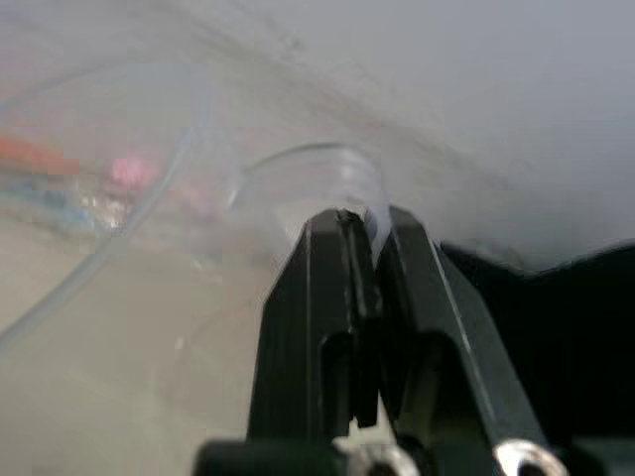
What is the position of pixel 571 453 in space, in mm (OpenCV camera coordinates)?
(38, 33, 58)

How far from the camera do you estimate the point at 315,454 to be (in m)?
0.05

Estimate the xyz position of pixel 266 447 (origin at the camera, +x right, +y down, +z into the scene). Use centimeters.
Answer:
(-0.7, 2.9, 5.3)

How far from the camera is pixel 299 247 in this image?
72mm

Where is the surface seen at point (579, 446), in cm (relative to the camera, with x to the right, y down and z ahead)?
(3.9, 3.2, 5.7)

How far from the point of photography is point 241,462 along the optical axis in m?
0.05

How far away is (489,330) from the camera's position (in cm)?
6.6

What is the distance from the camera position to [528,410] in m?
0.06

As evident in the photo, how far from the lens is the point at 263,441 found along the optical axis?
0.05 m

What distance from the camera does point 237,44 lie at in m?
0.53

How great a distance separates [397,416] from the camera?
6.9 cm

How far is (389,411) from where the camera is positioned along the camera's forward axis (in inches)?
2.82
